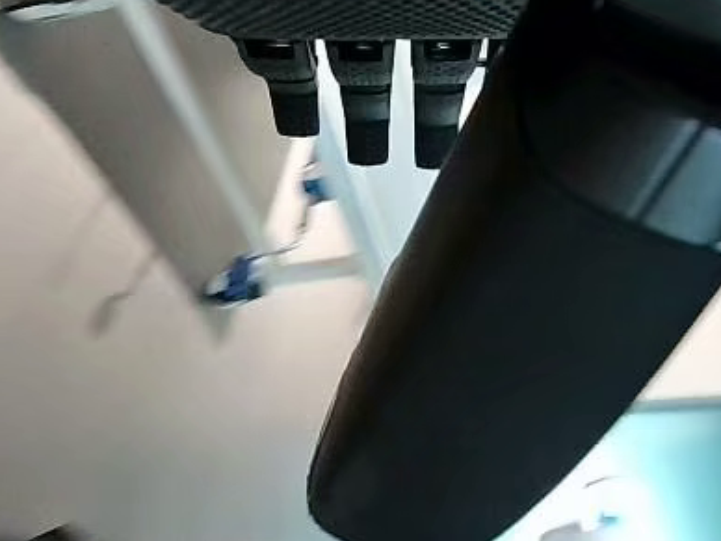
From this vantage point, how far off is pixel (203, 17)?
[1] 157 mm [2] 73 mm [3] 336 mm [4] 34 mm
[2]
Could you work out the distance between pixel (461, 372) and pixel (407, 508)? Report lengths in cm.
2.5 cm
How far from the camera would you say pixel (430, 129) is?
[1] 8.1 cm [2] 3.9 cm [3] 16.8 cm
[3]
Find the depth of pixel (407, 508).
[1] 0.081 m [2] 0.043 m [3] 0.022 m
[1]
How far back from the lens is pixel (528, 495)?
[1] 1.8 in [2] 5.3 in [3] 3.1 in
[3]
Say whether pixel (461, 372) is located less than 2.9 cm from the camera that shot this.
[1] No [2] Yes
[1]
